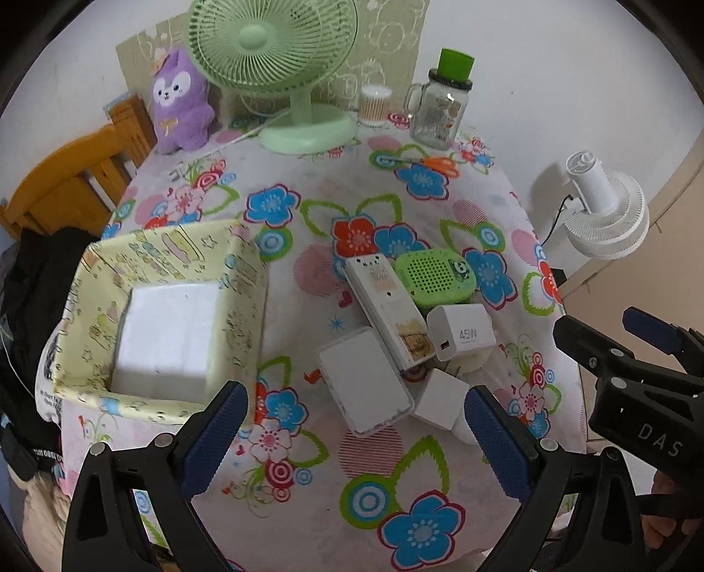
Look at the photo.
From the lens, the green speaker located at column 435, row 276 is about 11.1 inches away.
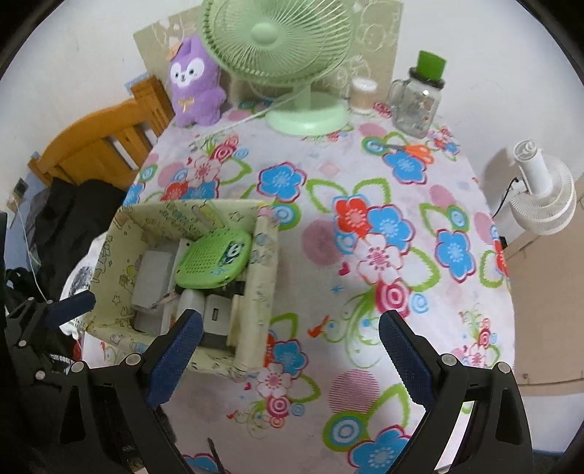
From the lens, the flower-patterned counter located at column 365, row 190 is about 12.6 inches away.
